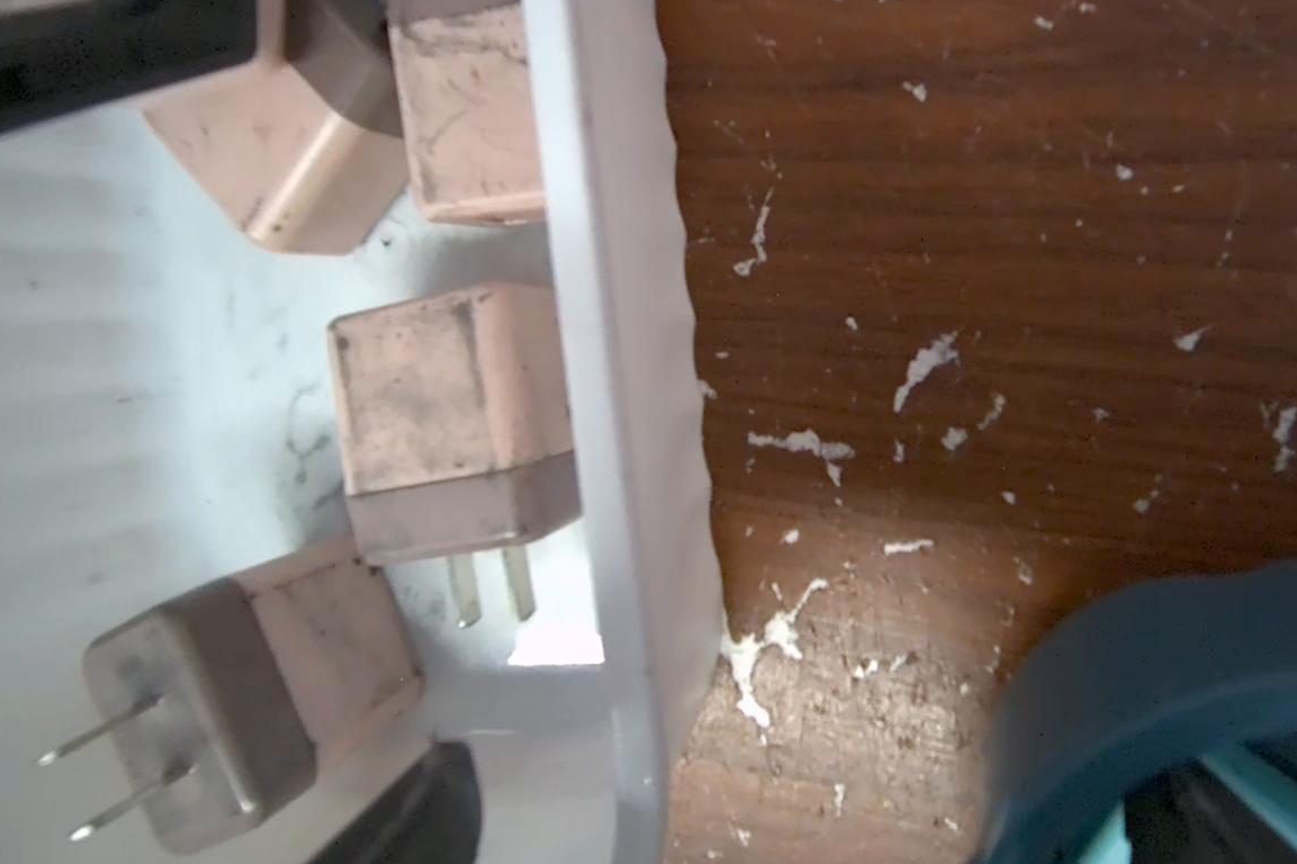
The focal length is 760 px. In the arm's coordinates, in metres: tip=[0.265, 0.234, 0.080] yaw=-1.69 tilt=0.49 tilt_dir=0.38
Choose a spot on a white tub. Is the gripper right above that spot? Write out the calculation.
White tub: at (16, 368)
Where the gripper would land: (858, 610)
Offset right in the image ≈ -0.171 m
Offset up in the image ≈ 0.045 m
Image right, in the arm's axes = (cos(yaw), sin(yaw)) = (cos(-1.69), sin(-1.69)) = (-0.119, -0.993)
Image up, in the arm's axes = (-sin(yaw), cos(yaw)) = (0.993, -0.119)
Move = offset right * image right + offset up * image up = -0.171 * (-0.119, -0.993) + 0.045 * (0.993, -0.119) = (0.065, 0.164) m
New position = tip + move = (0.265, 0.234) + (0.065, 0.164) = (0.330, 0.398) m
Distance to move = sqrt(0.065^2 + 0.164^2) = 0.176 m
Lined up (within 0.02 m)? 0.176 >= 0.02, so no
